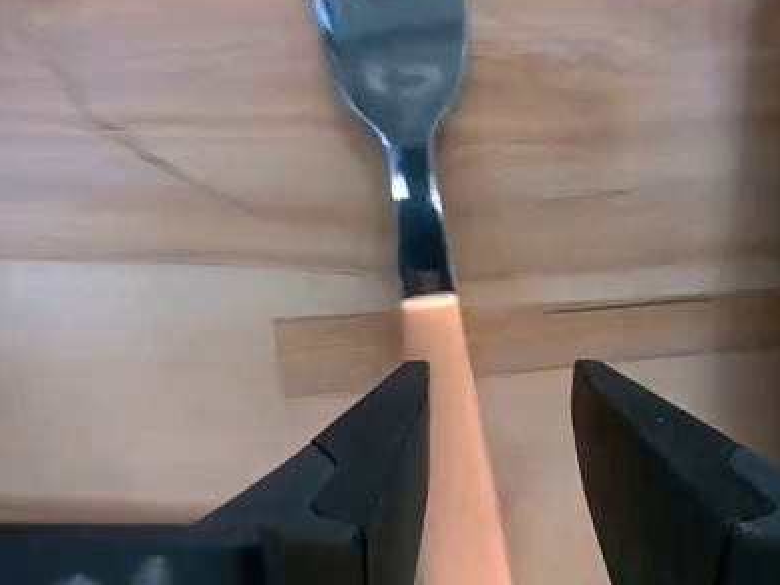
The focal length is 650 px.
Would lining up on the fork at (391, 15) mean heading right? no
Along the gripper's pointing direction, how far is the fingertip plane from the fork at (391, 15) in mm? 17 millimetres
